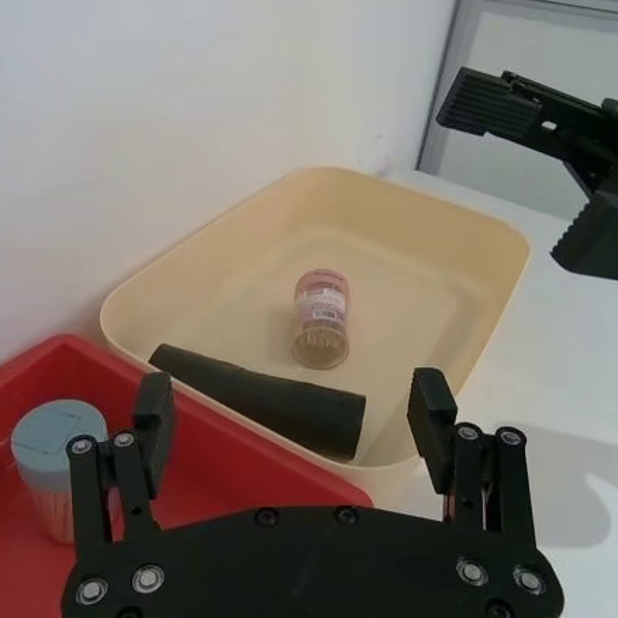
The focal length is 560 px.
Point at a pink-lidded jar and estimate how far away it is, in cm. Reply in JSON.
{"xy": [321, 347], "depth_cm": 48.3}
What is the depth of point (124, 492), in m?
0.145
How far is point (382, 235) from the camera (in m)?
0.630
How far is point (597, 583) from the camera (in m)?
0.357
